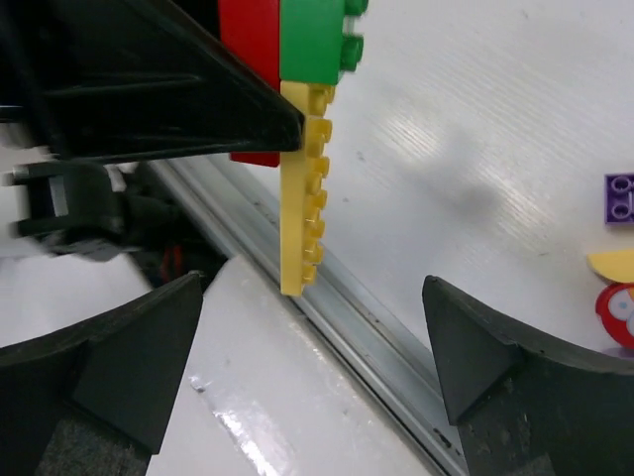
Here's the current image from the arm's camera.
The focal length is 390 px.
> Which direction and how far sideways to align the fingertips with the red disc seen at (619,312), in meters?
0.174 meters right
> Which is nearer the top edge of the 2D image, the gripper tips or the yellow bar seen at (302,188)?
The yellow bar seen at (302,188)
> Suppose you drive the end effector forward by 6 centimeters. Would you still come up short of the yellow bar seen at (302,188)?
No
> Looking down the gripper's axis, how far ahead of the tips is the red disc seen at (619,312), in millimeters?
28 millimeters
